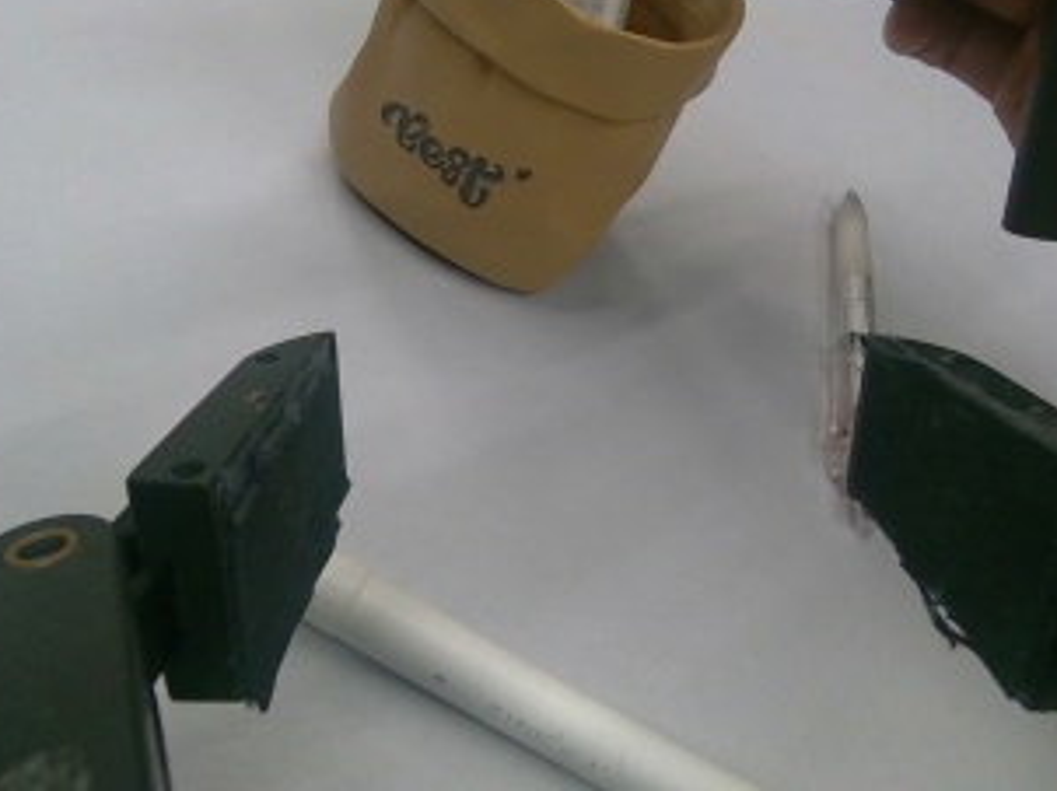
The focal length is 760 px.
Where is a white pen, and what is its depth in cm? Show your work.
Position in the image: (516, 694)
Edge pixels: (509, 735), (544, 674)
Span in pixels = sqrt((544 - 509)^2 + (735 - 674)^2) = 70 px
Real span ≈ 1.2 cm
Depth = focal length * real span / span in pixels = 760 * 1.2 / 70 = 13.0 cm
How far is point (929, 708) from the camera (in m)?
0.171
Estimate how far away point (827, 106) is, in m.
0.345
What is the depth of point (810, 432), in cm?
21.2
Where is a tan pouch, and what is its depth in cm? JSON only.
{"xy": [533, 117], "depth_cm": 16.1}
